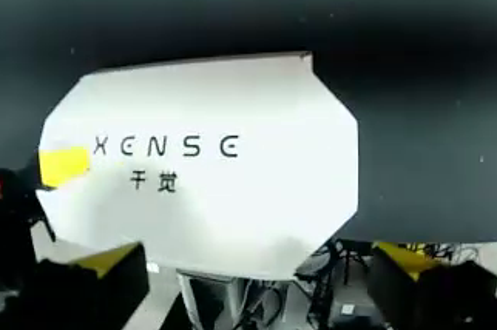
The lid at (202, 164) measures 15.7 cm across.
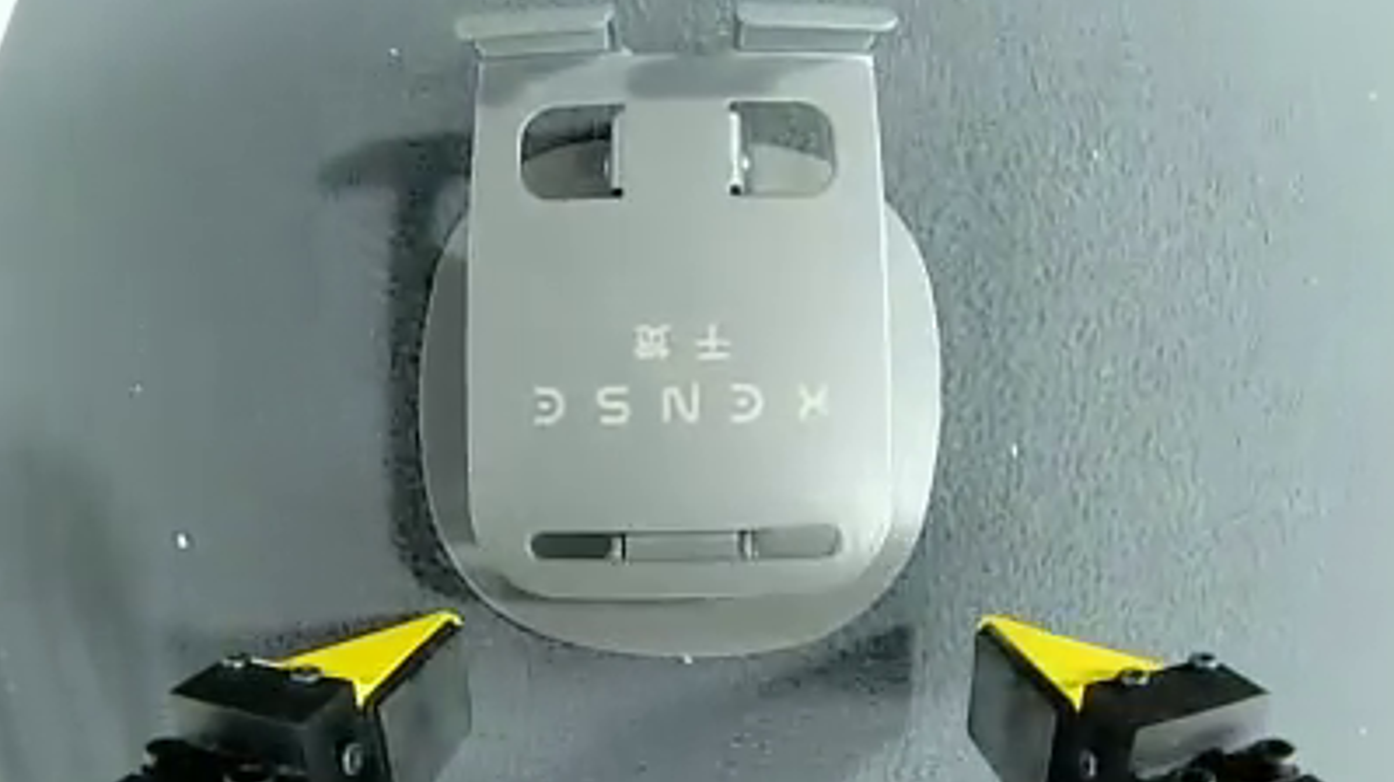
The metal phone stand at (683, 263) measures 8.2 cm across.
